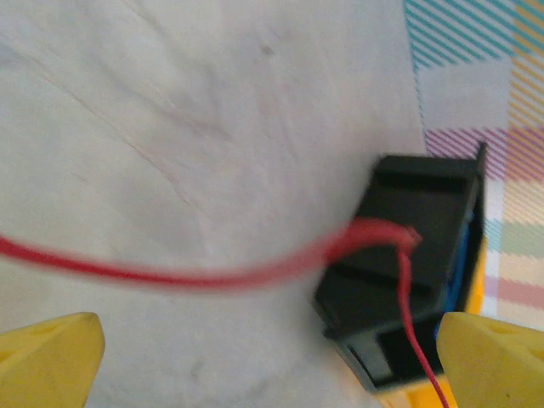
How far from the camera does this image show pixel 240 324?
0.578 feet

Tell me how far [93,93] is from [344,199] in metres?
0.188

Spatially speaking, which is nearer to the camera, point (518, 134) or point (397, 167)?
point (397, 167)

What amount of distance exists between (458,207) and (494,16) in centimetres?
20.6

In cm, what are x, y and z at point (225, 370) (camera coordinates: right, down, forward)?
(-2.1, 8.5, 17.2)

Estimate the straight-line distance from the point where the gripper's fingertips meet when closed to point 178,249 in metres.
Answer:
0.062

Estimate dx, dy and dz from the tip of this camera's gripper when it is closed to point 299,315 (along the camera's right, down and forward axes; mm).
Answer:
(21, 39, 130)

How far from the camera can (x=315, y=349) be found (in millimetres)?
247

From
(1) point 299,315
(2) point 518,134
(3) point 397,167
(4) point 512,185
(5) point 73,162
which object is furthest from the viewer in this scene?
(4) point 512,185

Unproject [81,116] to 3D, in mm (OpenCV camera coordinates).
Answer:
(-58, -28, 103)

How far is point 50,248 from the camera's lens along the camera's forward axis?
0.332 ft

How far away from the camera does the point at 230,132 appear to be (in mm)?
153

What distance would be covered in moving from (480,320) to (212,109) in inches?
4.72

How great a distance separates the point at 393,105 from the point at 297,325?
21.2 centimetres

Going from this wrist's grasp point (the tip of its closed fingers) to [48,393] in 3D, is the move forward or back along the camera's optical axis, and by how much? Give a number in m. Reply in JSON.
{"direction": "back", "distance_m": 0.020}

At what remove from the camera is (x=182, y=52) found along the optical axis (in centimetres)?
12.8

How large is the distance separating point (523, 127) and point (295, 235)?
32.6cm

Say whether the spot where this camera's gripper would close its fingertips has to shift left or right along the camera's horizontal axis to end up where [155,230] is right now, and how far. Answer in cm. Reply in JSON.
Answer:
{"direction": "left", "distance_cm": 4.4}

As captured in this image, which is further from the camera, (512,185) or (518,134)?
(512,185)

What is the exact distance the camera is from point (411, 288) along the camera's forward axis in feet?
0.647

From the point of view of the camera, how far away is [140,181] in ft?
0.399

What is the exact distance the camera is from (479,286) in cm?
37.8

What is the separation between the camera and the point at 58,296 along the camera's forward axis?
105mm

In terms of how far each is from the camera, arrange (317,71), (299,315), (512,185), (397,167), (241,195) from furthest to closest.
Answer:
(512,185)
(397,167)
(299,315)
(317,71)
(241,195)

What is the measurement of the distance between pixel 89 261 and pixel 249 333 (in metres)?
0.102

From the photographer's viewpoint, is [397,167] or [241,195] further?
[397,167]

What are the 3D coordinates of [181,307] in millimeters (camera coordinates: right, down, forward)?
(-37, 44, 144)
